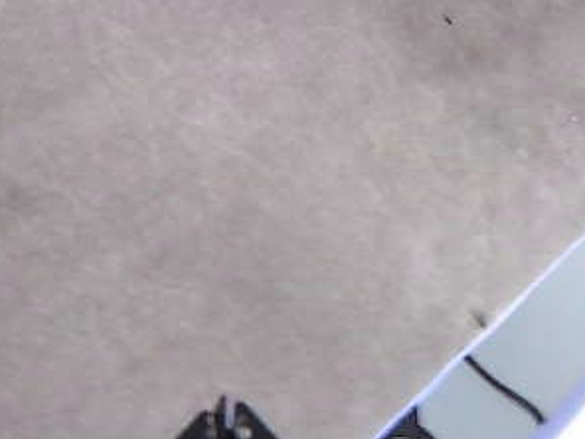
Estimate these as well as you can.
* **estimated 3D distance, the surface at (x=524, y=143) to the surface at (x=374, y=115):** 8.9cm
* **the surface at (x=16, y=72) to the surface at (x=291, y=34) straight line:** 13.2cm
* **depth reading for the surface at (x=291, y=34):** 41.3cm
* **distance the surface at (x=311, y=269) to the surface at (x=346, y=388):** 5.0cm
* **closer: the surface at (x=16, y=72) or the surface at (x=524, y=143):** the surface at (x=16, y=72)
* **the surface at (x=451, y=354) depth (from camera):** 38.4cm
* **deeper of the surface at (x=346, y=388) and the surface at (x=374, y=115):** the surface at (x=374, y=115)
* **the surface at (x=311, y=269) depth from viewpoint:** 36.7cm
